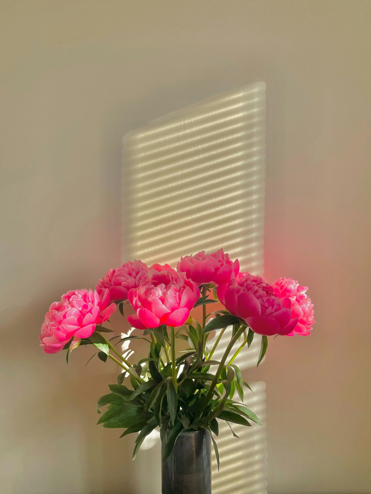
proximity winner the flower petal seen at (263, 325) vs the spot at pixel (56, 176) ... the flower petal seen at (263, 325)
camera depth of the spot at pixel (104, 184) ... 116.9cm
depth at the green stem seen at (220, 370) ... 98.8cm
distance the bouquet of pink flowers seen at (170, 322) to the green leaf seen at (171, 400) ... 13.8cm
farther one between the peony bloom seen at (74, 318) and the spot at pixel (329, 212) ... the spot at pixel (329, 212)
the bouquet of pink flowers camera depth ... 90.4cm
